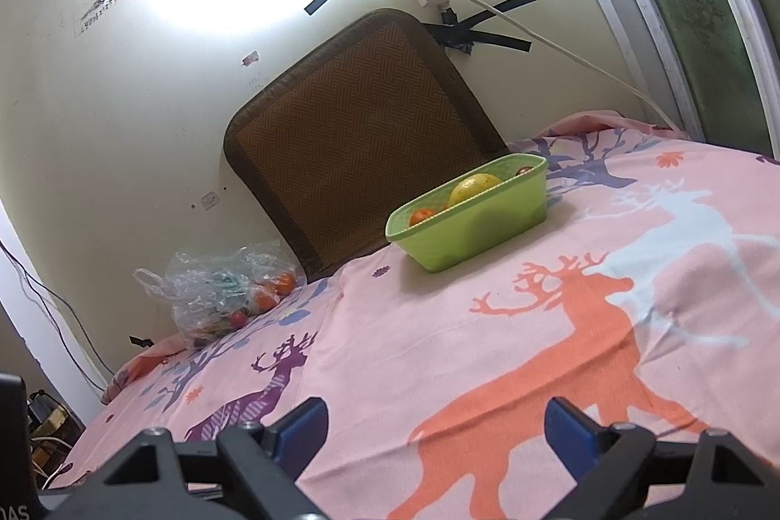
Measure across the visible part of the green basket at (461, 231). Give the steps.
True size ≈ 14.7 cm
Opposite edges: (401, 247), (545, 178)
Size in pixels = √((545 − 401)² + (247 − 178)²) = 160 px
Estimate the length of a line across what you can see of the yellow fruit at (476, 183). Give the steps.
True size ≈ 4.7 cm
Opposite edges: (449, 197), (493, 175)
Size in pixels = √((493 − 449)² + (197 − 175)²) = 49 px
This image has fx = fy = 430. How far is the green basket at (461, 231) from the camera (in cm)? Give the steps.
Depth = focal length × true size / size in pixels = 430 × 14.7 / 160 = 39.5 cm
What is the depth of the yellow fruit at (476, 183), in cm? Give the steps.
Depth = focal length × true size / size in pixels = 430 × 4.7 / 49 = 41.2 cm
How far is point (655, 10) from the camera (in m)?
0.463
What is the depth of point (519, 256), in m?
0.348
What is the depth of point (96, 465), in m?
0.420
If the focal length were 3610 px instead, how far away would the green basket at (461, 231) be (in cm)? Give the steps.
Depth = focal length × true size / size in pixels = 3610 × 14.7 / 160 = 331.7 cm
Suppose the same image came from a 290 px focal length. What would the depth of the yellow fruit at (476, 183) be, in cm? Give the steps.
Depth = focal length × true size / size in pixels = 290 × 4.7 / 49 = 27.8 cm
